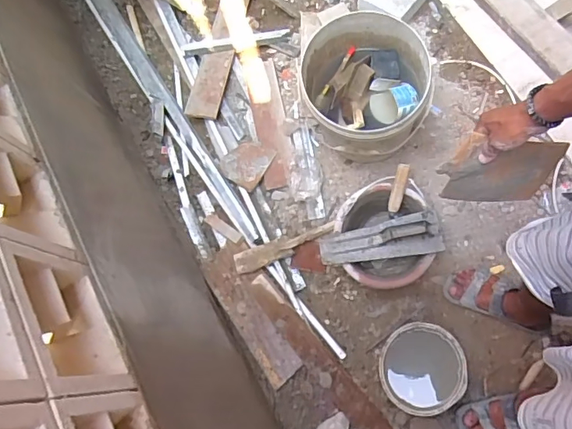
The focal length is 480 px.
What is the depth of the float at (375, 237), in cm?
116.3
